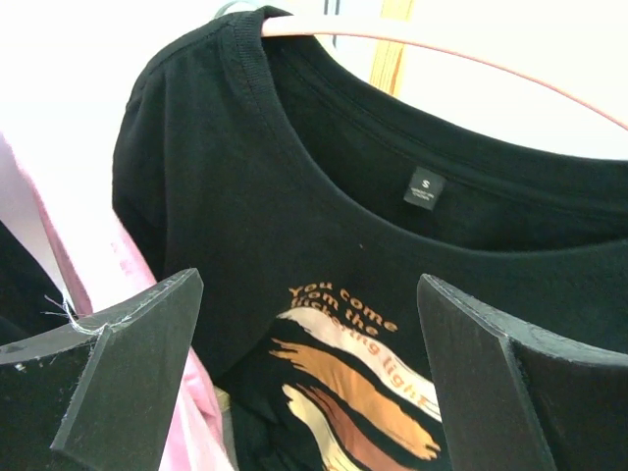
> At what distance from the camera does the surface at (389, 117) appear in cm? Leave out the unit.
19.4
> Is the surface at (398, 217) at a shallower depth than the surface at (602, 21)? Answer yes or no.
Yes
> Which one is more distant from the lens: the surface at (115, 434) or the surface at (374, 81)?
surface at (374, 81)
